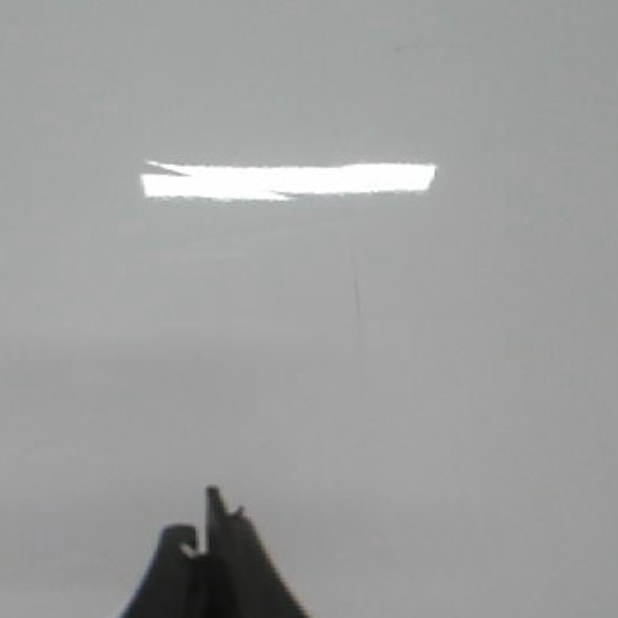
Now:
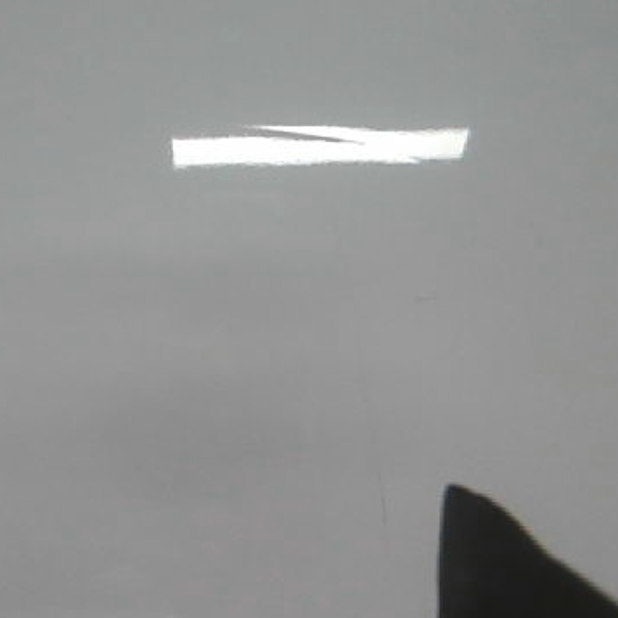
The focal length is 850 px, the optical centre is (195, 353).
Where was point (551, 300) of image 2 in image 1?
[543, 48]
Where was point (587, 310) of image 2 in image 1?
[583, 60]
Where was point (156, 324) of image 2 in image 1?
[94, 77]
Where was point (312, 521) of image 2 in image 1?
[274, 315]
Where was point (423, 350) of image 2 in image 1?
[399, 108]
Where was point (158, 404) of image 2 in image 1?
[96, 173]
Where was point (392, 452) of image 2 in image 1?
[365, 231]
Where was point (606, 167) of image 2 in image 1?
out of view
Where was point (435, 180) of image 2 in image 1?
out of view
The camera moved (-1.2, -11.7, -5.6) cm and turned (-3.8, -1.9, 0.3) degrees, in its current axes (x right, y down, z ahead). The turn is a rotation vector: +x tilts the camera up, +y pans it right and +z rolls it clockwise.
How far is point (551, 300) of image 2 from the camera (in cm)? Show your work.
Match in image 1: (543, 48)
Lens distortion: small
Corrected for the turn = (543, 48) rotated by (3.8, 1.9, -0.3) degrees = (585, -24)
Shift in y = -24 − 300 = -324 px
Pixels from centre = -24 − 353 = -377 px
Depth = (focal length × move down − pixels from centre × move ahead) ÷ shift = (850 × (-11.7) − (-377) × (-5.6)) ÷ (-324) = (-9945 − 2111.2) ÷ (-324) = -12056.2 ÷ (-324) = 37.2 cm
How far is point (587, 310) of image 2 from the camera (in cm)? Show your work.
Match in image 1: (583, 60)
Lens distortion: small
Corrected for the turn = (583, 60) rotated by (3.8, 1.9, -0.3) degrees = (627, -12)
Shift in y = -12 − 310 = -322 px
Pixels from centre = -12 − 353 = -365 px
Depth = (focal length × move down − pixels from centre × move ahead) ÷ shift = (850 × (-11.7) − (-365) × (-5.6)) ÷ (-322) = (-9945 − 2044) ÷ (-322) = -11989 ÷ (-322) = 37.2 cm
